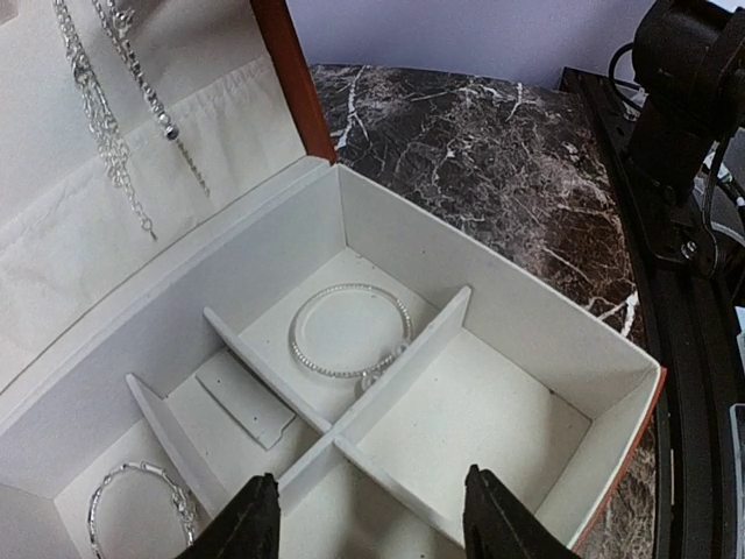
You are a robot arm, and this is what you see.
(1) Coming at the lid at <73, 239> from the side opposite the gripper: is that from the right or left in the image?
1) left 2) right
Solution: 1)
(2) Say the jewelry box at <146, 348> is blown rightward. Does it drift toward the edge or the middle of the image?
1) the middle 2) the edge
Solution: 1)
